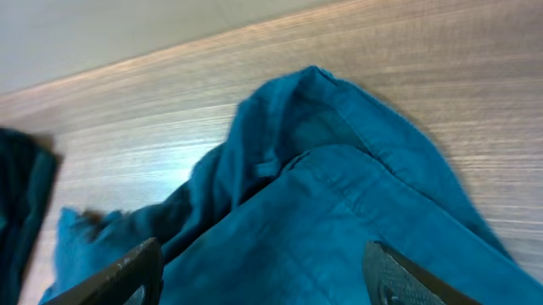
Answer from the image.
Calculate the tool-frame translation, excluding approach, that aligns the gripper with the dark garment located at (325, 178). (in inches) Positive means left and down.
(-1.8, 1.6)
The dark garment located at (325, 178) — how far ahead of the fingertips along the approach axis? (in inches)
4.9
